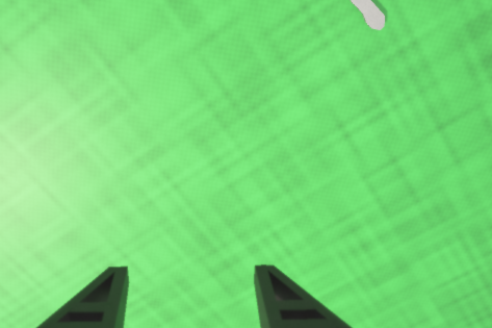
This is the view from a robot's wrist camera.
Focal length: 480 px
**What lateral correction lines the TCP up with the spot at pixel (30, 286)? Tell me briefly.**
8.3 cm to the left, more or less.

**What lateral correction lines the TCP up with the spot at pixel (273, 122)? Tell me briefly.**
3.7 cm to the right, more or less.

**Please tell me if, in the camera image, the end effector must shift up or down to be aimed at the spot at pixel (30, 286). Tell me briefly.**
Down.

